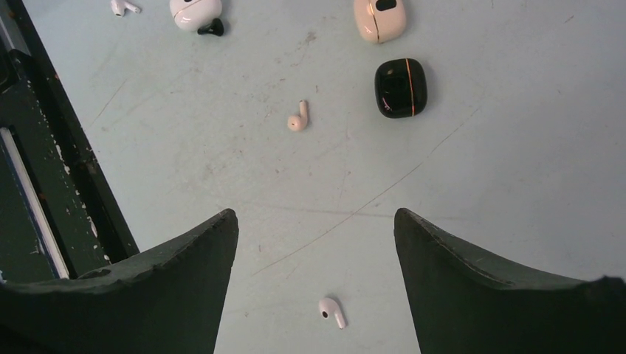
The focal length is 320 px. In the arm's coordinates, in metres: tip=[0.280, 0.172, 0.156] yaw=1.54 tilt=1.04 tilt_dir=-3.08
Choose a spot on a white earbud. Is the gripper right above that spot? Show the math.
White earbud: at (296, 122)
Spot straight below the gripper: (342, 220)
Gap right in the image: about -0.041 m
Gap up in the image: about 0.093 m
Image right, in the arm's axes = (cos(yaw), sin(yaw)) = (cos(1.54), sin(1.54)) = (0.031, 1.000)
Image up, in the arm's axes = (-sin(yaw), cos(yaw)) = (-1.000, 0.031)
Move = gap right * image right + gap up * image up = -0.041 * (0.031, 1.000) + 0.093 * (-1.000, 0.031) = (-0.094, -0.038) m
Goal = tip + move = (0.280, 0.172) + (-0.094, -0.038) = (0.186, 0.134) m
Distance to move = sqrt((-0.094)^2 + (-0.038)^2) = 0.101 m
Lined up (within 0.02 m)? 0.101 >= 0.02, so no
